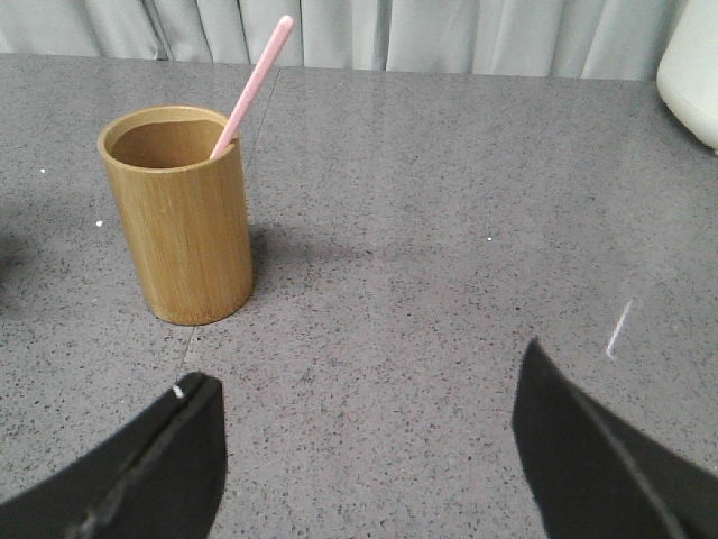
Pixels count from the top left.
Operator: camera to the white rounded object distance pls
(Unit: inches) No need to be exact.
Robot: 23
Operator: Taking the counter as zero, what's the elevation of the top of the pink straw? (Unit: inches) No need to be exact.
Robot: 8
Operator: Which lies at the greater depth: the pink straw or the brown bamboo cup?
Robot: brown bamboo cup
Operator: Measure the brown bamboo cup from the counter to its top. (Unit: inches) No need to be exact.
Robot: 5
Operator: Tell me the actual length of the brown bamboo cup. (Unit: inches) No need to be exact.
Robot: 6
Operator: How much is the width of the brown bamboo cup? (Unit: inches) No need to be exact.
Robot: 3
